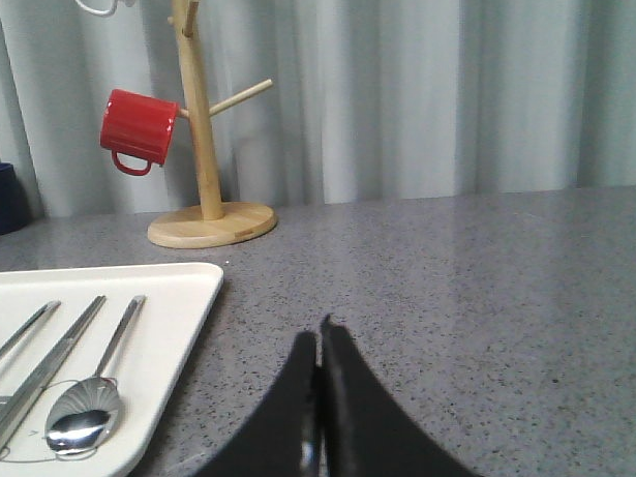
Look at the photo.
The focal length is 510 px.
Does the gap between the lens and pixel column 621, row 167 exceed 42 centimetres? yep
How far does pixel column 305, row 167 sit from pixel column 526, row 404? ~46.4 centimetres
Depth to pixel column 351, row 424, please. ~7.6 centimetres
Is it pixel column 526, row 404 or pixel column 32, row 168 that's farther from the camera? pixel column 32, row 168
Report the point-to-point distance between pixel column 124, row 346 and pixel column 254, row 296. ~10.8 centimetres
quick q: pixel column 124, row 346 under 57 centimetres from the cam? yep
